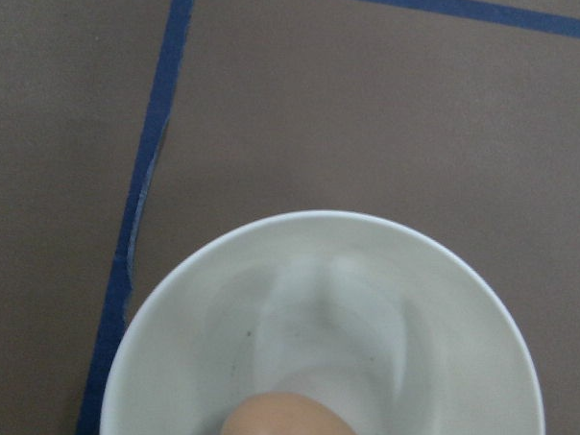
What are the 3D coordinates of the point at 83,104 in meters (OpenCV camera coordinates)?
(-0.087, -0.048, 0.188)

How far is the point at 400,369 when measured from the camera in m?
0.175

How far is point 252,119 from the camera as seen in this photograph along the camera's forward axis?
192mm

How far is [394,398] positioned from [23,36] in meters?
0.216

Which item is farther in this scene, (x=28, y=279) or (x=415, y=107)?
(x=415, y=107)

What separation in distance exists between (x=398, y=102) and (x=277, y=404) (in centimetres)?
13.5

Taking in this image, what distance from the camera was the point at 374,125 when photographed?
19.5cm

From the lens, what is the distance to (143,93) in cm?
19.0

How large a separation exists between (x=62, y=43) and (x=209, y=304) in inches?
5.12

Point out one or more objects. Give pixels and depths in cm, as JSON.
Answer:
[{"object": "egg", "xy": [286, 422], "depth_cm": 15.6}]

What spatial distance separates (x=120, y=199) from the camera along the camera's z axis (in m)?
0.181

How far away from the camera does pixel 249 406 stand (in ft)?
0.537

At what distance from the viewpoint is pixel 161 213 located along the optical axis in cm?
18.1

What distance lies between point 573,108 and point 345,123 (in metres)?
0.105

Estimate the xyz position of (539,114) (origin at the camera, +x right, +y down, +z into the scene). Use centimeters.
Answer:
(11.1, -4.6, 20.1)

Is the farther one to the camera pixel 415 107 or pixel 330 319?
pixel 415 107

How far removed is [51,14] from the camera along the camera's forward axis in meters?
0.195
